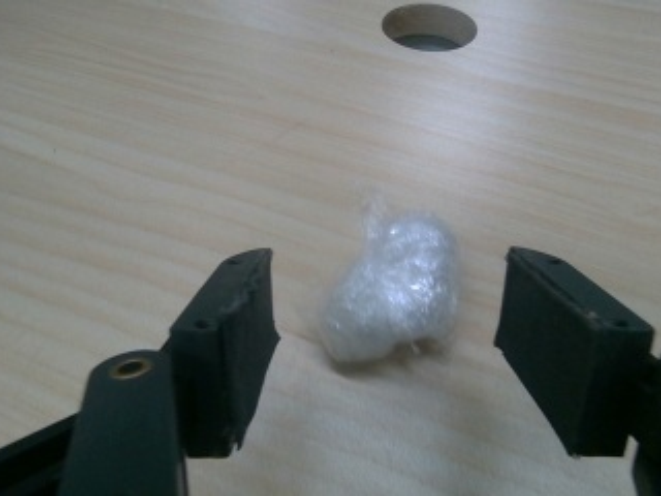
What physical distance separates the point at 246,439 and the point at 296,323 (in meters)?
0.035

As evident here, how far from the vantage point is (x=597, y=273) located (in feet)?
0.471

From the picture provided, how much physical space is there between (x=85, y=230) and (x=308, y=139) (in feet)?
0.289

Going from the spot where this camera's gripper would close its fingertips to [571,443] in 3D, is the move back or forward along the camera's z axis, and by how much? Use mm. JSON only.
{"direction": "back", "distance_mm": 40}

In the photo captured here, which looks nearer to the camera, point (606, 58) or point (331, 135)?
point (331, 135)

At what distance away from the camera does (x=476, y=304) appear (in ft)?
0.453

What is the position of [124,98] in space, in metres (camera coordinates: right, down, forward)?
(-0.090, -0.066, 0.199)

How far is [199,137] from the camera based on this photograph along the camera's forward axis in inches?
7.24

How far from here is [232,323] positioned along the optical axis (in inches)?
2.81

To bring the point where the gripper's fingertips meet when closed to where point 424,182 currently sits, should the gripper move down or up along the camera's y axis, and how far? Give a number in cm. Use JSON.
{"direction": "up", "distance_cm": 3.1}

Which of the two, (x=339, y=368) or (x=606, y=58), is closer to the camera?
(x=339, y=368)

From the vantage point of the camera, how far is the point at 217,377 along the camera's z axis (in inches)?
2.70

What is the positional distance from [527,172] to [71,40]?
225 mm

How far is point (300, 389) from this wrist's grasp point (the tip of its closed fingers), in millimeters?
41

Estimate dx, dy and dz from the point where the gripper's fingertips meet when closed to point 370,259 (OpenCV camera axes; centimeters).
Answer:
(-0.2, -0.3, 1.3)

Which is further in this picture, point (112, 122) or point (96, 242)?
point (112, 122)

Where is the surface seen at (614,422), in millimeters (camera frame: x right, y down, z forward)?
(45, 28, 69)

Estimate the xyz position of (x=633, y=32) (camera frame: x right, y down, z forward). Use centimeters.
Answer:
(15.5, -11.1, 22.3)

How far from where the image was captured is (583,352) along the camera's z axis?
0.225 feet

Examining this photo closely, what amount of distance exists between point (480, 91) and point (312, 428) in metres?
0.158

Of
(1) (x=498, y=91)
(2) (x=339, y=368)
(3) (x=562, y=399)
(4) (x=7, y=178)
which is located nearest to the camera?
(3) (x=562, y=399)

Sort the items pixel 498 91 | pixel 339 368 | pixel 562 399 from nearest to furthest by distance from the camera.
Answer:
pixel 562 399 < pixel 339 368 < pixel 498 91

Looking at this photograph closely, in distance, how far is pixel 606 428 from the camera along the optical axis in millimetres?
69

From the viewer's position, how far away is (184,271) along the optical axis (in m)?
0.147

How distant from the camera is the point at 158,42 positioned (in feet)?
0.735

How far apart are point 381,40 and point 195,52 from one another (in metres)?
0.091

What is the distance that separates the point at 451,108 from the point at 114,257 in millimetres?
144
